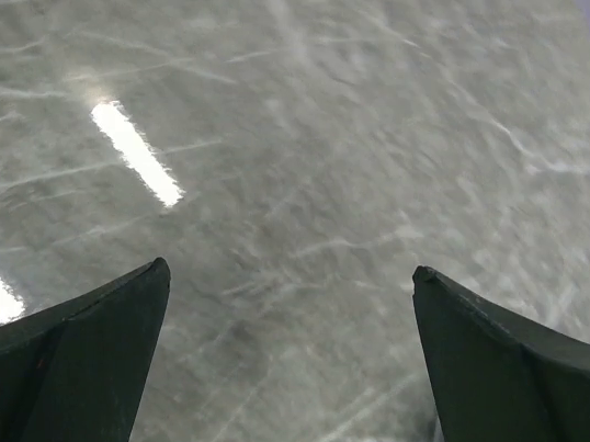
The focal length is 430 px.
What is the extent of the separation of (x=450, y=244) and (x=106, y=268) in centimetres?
27.2

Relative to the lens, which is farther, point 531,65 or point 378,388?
point 531,65

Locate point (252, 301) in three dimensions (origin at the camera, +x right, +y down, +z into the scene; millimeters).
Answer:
(-29, 56, 299)

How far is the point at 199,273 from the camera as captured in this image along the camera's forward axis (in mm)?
284

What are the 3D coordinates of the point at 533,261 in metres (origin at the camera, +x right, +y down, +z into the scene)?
(0.236, 0.040, 0.415)

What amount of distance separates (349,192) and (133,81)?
0.166 meters

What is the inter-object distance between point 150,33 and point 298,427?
0.289m

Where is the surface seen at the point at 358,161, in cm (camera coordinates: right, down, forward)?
(4.9, -4.5, 32.9)

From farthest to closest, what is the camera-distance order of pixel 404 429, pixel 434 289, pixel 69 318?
pixel 404 429 > pixel 434 289 > pixel 69 318

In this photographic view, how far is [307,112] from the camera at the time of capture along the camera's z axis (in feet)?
1.019

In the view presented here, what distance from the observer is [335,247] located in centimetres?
32.4

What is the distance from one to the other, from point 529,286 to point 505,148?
139 mm

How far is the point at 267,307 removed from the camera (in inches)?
11.97

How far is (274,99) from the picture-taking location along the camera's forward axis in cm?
30.0

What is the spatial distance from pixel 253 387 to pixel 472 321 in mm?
237

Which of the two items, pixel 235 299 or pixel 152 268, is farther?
pixel 235 299

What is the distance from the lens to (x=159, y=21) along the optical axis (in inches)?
10.56

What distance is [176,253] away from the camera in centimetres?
27.7

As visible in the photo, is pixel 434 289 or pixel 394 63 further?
pixel 394 63

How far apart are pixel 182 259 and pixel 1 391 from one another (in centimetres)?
21.1

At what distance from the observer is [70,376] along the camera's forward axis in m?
0.089

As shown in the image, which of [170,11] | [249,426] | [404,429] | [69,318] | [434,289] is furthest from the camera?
[404,429]

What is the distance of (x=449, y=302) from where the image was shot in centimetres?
11.1
